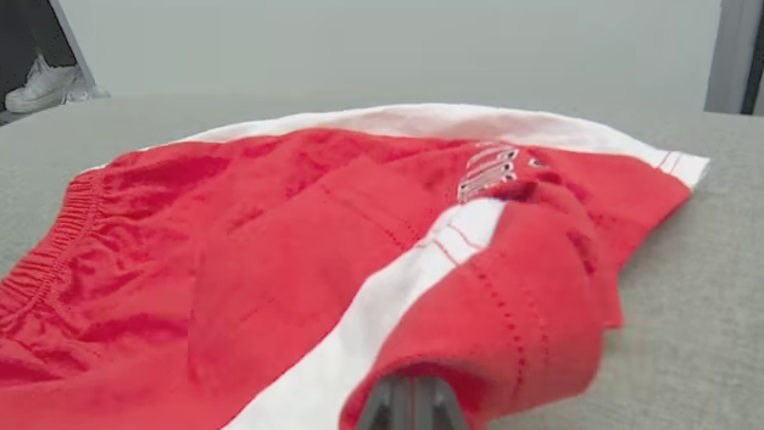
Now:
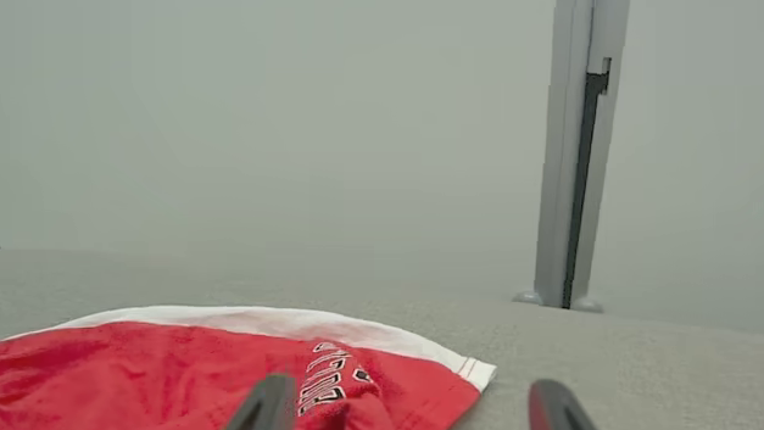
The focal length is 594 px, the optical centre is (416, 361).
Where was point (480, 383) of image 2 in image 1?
[690, 179]
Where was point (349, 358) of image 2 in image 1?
[519, 151]
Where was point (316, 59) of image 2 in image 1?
out of view
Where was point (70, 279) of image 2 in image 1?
[186, 113]
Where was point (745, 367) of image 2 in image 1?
out of view
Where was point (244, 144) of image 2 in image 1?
out of view
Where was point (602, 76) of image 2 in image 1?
out of view
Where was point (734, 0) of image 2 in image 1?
out of view
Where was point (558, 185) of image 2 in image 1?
out of view
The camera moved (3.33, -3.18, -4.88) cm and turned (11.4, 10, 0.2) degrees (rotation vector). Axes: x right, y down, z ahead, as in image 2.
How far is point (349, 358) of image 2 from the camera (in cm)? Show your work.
Same point in image 1: (519, 151)
Lens distortion: small
Corrected for the turn = (519, 151) rotated by (-11.4, -10, -0.2) degrees = (411, 279)
Disparity in y = 279 - 358 = -79 px
Pixels from centre = 279 - 361 = -82 px
Depth = (focal length * move down - pixels from centre * move ahead) / disparity = (594 * (-3.18) - (-82) * (-4.88)) / (-79) = (-1888.92 - 400.16) / (-79) = -2289.08 / (-79) = 29.0 cm
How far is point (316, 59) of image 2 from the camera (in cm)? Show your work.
Same point in image 1: out of view, so can't triangulate
Estimated depth ≈ 67.0 cm
